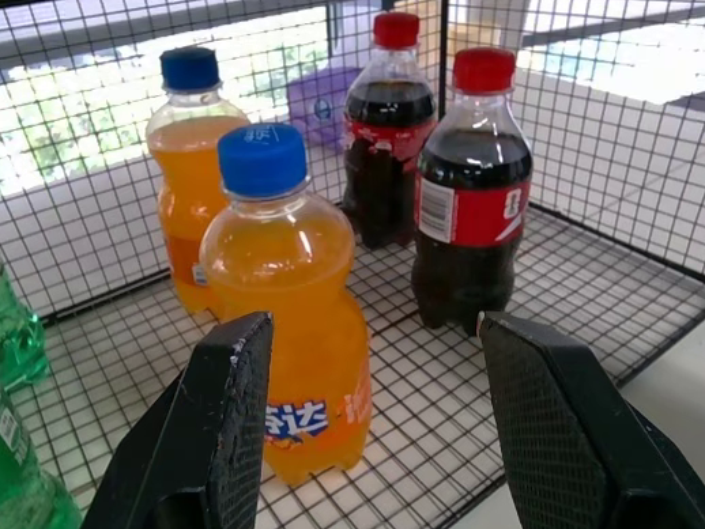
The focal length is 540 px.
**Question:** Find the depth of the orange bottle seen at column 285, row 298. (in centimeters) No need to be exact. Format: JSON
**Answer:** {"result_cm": 19}

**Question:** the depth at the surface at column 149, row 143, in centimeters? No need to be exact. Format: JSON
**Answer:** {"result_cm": 28}

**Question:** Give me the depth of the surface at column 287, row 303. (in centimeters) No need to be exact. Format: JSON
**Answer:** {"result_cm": 19}

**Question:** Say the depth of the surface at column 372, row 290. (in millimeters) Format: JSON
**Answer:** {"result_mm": 365}

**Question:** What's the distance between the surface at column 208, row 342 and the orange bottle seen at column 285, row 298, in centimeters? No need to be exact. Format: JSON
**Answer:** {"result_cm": 11}

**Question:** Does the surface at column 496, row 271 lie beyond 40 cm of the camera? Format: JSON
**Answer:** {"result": false}

